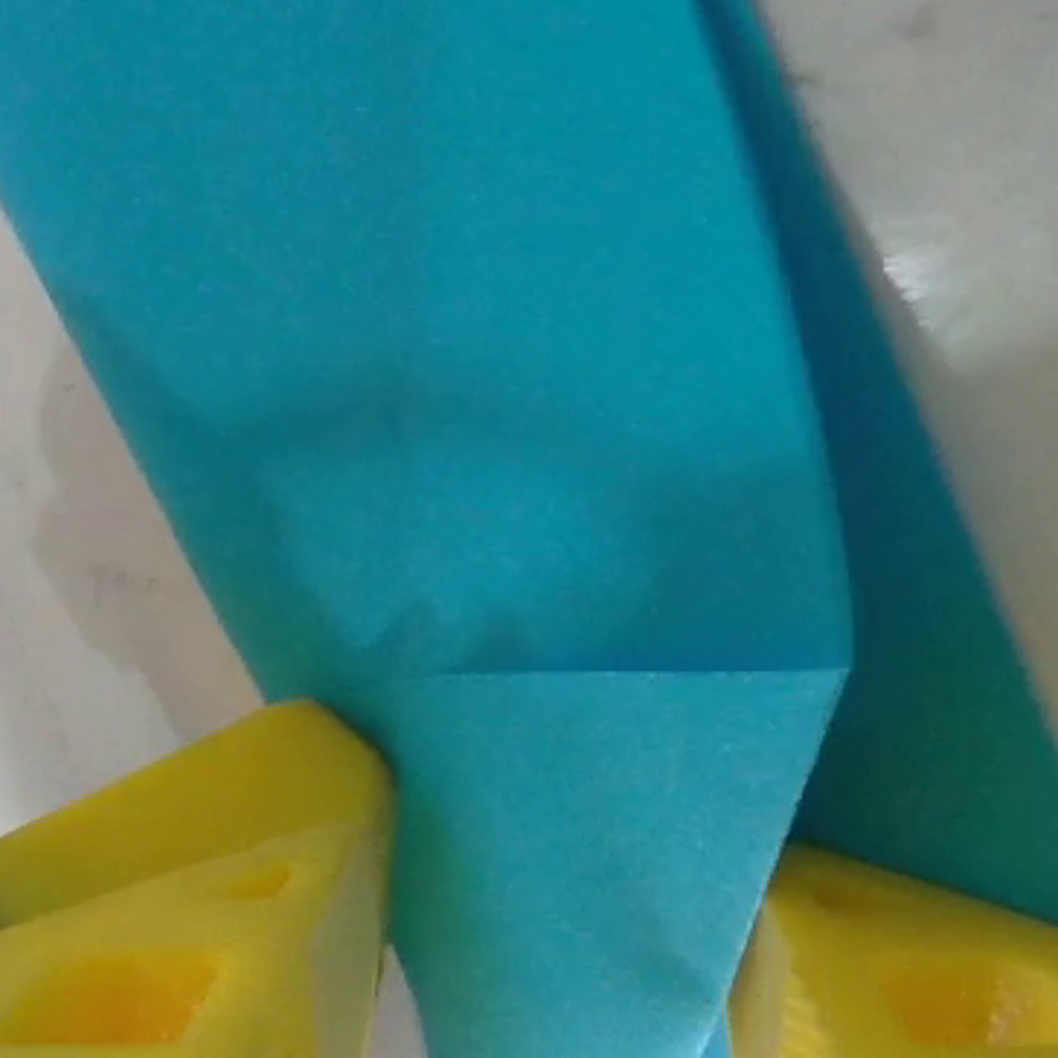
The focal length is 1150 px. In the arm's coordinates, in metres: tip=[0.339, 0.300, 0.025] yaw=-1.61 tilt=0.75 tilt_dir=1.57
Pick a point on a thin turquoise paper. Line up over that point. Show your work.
Thin turquoise paper: at (318, 39)
Where the gripper would land: (615, 838)
Gap right in the image: about -0.033 m
Gap up in the image: about 0.063 m
Image right, in the arm's axes = (cos(yaw), sin(yaw)) = (cos(-1.61), sin(-1.61)) = (-0.039, -0.999)
Image up, in the arm's axes = (-sin(yaw), cos(yaw)) = (0.999, -0.039)
Move = gap right * image right + gap up * image up = -0.033 * (-0.039, -0.999) + 0.063 * (0.999, -0.039) = (0.064, 0.031) m
Target = tip + move = (0.339, 0.300) + (0.064, 0.031) = (0.403, 0.331) m
Distance to move = sqrt(0.064^2 + 0.031^2) = 0.071 m
Lined up to begin with (within 0.02 m)? 0.071 >= 0.02, so no
